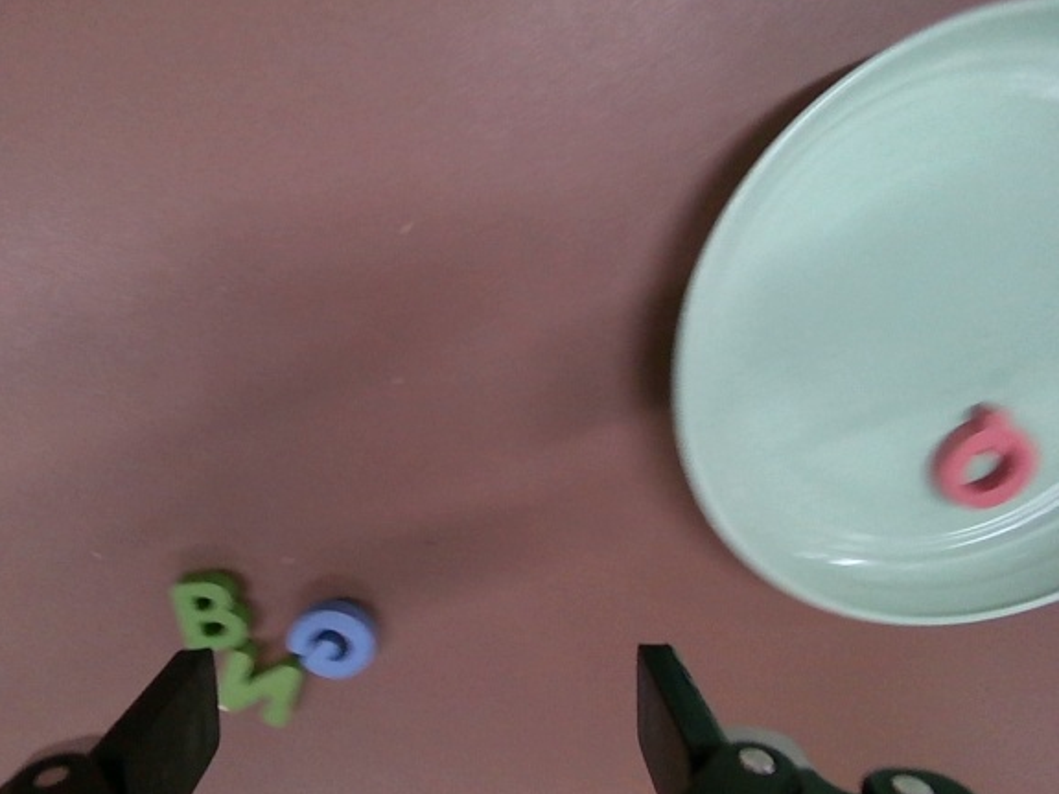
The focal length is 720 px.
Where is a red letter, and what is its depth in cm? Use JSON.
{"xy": [982, 461], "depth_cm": 25.2}
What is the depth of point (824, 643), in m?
0.285
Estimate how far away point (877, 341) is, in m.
0.240
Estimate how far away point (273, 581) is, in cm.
27.7
